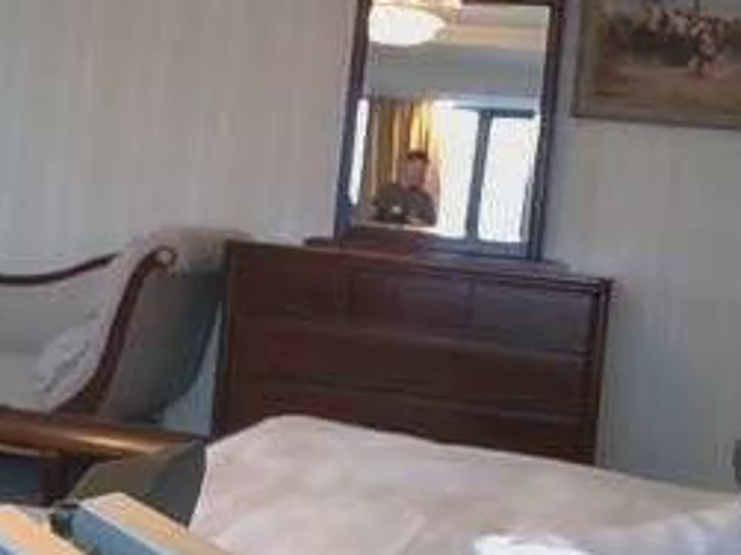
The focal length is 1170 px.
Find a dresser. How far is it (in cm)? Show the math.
Location: (435, 346)
Endpoints: (223, 334), (599, 365)
Size in the image = sqrt((599 - 223)^2 + (365 - 334)^2) = 377 px
Real size: about 109.4 cm
Depth = focal length * real size / size in the image = 1170 * 109.4 / 377 = 339.5 cm
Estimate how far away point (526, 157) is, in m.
3.706
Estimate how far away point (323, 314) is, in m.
3.370
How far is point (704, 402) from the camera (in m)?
3.610
